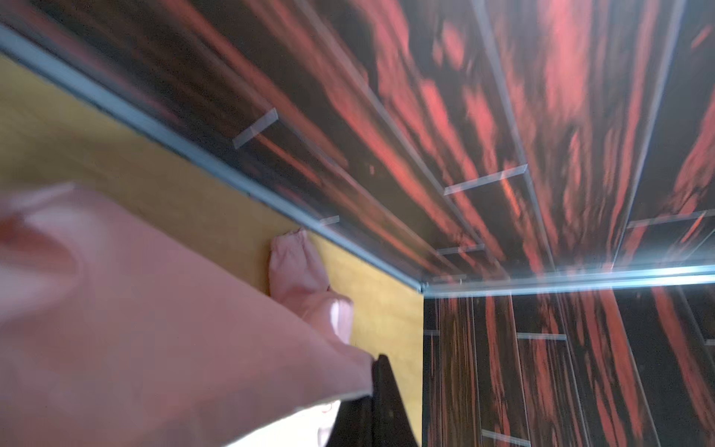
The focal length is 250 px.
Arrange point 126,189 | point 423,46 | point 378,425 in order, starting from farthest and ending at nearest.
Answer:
point 126,189, point 423,46, point 378,425

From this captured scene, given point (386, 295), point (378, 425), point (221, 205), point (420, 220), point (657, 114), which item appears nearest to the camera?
point (378, 425)

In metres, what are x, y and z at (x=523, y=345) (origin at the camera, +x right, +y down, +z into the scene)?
(0.415, 0.297, 0.679)

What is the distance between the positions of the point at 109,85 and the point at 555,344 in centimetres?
96.0

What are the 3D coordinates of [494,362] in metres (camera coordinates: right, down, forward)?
(0.350, 0.350, 0.701)

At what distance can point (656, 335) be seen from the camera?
0.545 meters

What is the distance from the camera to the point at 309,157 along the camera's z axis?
361 millimetres

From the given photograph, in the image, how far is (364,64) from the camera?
9.19 inches

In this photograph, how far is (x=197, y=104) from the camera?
30.4 cm

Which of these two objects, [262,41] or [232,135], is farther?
[232,135]

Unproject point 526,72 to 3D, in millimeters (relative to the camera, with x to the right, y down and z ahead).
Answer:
(140, -129, 223)

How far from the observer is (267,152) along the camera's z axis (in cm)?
36.4

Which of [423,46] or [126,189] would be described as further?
[126,189]

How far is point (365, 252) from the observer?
654mm

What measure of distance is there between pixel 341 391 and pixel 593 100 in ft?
1.038

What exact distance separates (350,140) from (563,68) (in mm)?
218

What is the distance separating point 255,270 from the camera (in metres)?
0.398

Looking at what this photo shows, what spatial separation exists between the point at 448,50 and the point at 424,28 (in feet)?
0.092

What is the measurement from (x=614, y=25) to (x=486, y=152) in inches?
5.51

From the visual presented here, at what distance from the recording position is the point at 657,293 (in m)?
0.570

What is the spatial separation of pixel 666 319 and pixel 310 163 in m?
0.806

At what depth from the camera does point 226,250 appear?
0.370m

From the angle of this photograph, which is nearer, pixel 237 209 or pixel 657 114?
pixel 657 114
